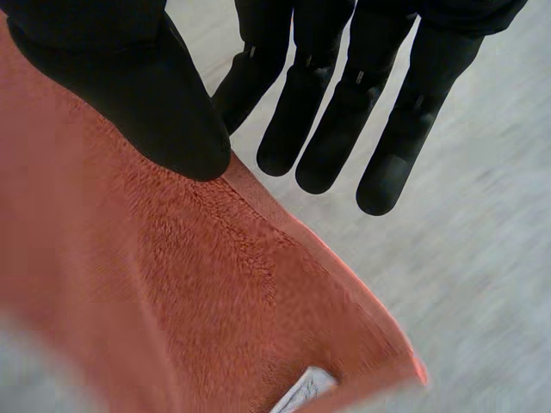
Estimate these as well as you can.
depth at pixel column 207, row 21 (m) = 0.638
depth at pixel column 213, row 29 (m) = 0.635
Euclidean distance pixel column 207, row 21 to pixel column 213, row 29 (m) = 0.019
